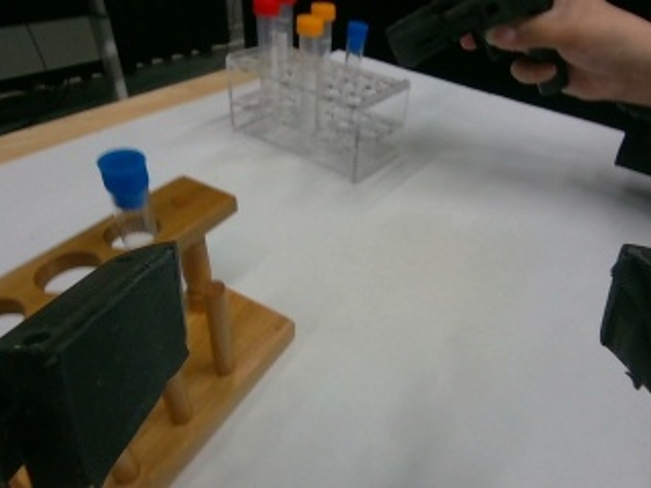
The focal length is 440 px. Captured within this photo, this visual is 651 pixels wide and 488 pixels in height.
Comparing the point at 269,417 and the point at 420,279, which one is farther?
the point at 420,279

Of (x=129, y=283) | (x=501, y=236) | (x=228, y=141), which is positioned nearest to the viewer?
(x=129, y=283)

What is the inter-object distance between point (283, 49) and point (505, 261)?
268mm

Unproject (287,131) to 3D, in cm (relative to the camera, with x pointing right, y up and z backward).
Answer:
(-3.7, 11.3, -44.4)

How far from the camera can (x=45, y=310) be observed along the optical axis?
0.217ft

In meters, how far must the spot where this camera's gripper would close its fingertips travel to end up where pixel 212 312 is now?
0.102

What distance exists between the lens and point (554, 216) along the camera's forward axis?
1.195 feet

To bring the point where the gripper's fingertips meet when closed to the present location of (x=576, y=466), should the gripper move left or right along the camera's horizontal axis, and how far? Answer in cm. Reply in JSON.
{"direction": "right", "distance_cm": 10.3}

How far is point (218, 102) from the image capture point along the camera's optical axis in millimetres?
515

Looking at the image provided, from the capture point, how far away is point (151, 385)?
0.257ft

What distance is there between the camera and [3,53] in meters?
1.465

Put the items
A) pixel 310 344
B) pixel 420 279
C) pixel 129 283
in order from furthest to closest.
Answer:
pixel 420 279 > pixel 310 344 > pixel 129 283

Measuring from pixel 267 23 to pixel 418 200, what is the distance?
19.7 cm

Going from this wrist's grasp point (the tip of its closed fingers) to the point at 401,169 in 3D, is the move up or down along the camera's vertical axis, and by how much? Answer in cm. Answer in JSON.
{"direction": "up", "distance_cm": 7.8}

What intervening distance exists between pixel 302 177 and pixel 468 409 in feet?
0.800

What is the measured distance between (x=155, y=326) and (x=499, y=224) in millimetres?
323

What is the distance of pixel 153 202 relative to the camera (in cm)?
20.8

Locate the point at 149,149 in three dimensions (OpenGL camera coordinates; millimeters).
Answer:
(-163, 88, -421)

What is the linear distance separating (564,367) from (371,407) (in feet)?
0.382

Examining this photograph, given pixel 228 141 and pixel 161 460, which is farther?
pixel 228 141

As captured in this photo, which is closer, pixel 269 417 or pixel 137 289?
pixel 137 289

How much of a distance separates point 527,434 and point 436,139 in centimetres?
33.1

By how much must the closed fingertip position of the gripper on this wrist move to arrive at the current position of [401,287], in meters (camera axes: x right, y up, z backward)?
(0.035, -0.021, -0.180)

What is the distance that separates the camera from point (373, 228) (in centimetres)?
34.2

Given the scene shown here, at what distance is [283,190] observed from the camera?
0.379 metres

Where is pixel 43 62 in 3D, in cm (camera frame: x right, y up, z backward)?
(-99.5, 64.6, -161.7)

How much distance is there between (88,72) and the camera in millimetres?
2079
